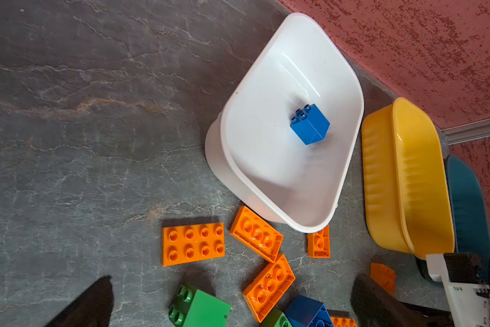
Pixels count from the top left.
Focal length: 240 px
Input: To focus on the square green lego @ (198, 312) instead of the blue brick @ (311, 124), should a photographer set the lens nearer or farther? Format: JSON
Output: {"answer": "nearer"}
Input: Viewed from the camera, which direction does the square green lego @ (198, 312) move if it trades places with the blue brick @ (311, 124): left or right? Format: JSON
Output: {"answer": "right"}
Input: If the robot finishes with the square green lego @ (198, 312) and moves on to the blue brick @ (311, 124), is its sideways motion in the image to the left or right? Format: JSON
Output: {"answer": "right"}
